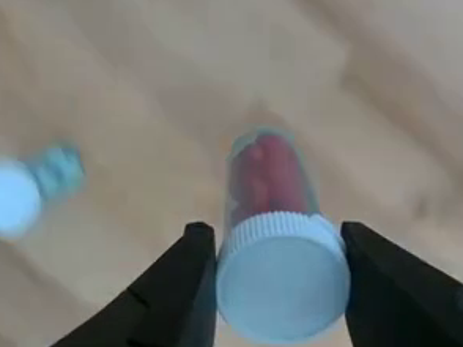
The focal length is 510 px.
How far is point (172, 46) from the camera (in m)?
0.239
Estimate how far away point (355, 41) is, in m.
0.233
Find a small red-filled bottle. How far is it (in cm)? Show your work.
Pixel: (284, 268)
Endpoints: (225, 236), (339, 236)
Span in pixels = 339 - 225 = 114 px
True span: about 2.2 cm
Distance = focal length * true span / span in pixels = 510 * 2.2 / 114 = 9.8 cm
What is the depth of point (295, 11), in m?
0.233
